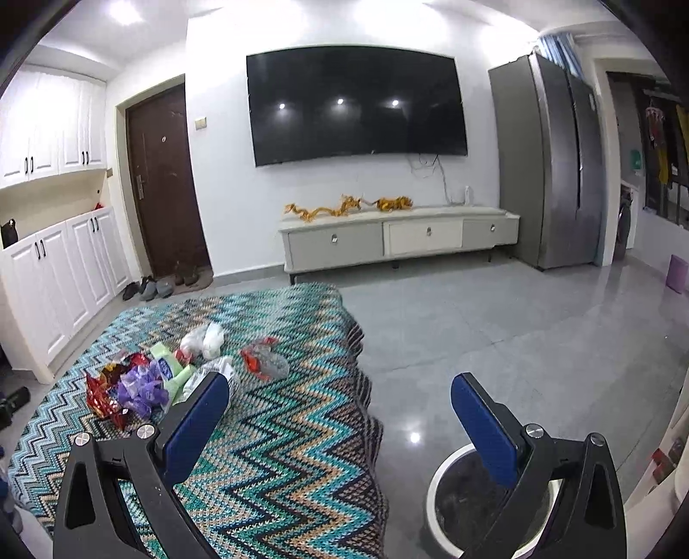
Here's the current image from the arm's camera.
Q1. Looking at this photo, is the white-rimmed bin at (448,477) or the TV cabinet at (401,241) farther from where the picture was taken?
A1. TV cabinet

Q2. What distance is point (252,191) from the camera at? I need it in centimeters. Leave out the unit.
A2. 165.0

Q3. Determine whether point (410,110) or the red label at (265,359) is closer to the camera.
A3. red label at (265,359)

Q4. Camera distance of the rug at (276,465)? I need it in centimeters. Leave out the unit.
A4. 20.5

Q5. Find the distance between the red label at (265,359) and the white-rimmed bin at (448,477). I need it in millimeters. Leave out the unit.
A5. 390

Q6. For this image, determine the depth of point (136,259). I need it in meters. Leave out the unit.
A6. 2.038

